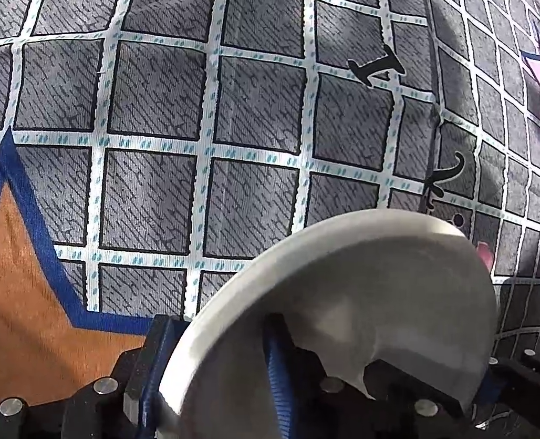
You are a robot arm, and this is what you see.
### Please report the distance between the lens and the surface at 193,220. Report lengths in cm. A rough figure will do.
The estimated depth of the surface at 193,220 from the camera is 11 centimetres.

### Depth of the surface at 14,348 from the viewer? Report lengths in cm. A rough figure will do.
Seen from the camera, the surface at 14,348 lies at a depth of 9 centimetres.

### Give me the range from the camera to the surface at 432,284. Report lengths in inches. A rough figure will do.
From the viewpoint of this photo, the surface at 432,284 is 4 inches away.

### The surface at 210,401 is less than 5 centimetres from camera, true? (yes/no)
no

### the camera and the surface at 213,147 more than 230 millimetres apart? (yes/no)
no

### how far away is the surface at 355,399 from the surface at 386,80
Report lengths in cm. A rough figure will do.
From the surface at 386,80 to the surface at 355,399 it is 12 centimetres.

